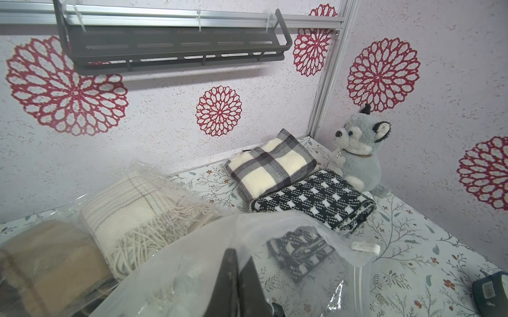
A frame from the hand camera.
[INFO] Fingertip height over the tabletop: 303 mm
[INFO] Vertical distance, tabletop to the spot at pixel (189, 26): 380 mm
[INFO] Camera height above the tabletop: 401 mm
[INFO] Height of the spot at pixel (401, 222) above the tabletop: 0 mm
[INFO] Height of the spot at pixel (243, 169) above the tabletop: 52 mm
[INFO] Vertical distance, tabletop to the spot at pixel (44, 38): 364 mm
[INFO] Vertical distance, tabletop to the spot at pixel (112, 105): 226 mm
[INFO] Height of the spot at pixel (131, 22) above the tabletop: 387 mm
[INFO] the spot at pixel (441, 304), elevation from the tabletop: 0 mm
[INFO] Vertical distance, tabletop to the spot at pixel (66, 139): 167 mm
